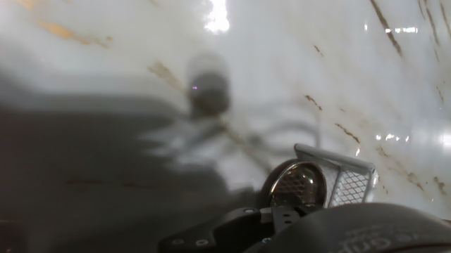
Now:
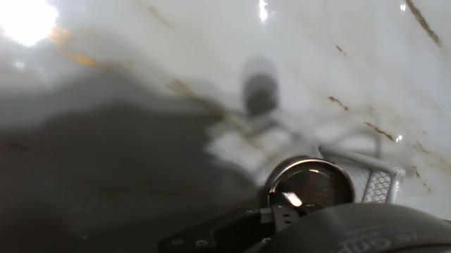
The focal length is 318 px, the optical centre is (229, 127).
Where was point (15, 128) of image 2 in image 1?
out of view
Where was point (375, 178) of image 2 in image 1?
[343, 179]
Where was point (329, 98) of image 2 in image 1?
[305, 96]
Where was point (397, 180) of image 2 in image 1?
[374, 179]
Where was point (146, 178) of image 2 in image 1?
[120, 169]
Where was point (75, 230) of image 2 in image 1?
[36, 225]
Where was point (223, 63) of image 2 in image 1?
[208, 51]
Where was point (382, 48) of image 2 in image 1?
[354, 52]
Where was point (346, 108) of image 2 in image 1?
[320, 108]
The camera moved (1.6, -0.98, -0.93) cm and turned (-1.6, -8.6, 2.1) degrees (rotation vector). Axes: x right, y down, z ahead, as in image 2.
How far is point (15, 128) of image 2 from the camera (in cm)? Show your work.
Same point in image 1: out of view, so can't triangulate
Depth ≈ 13.7 cm
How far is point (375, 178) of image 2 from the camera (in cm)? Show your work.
Same point in image 1: (343, 179)
Lens distortion: small
With the camera's turn undone = (343, 179) rotated by (1.6, 8.6, -2.1) degrees = (402, 168)
Parallax in x = 402 - 375 = 27 px
Pixels from centre = 402 - 229 = 173 px
Depth = (focal length × move right - pixels from centre × move ahead) / parallax = (318 × 1.6 - 173 × (-0.93)) / 27 = (508.8 - (-160.89)) / 27 = 669.69 / 27 = 24.8 cm
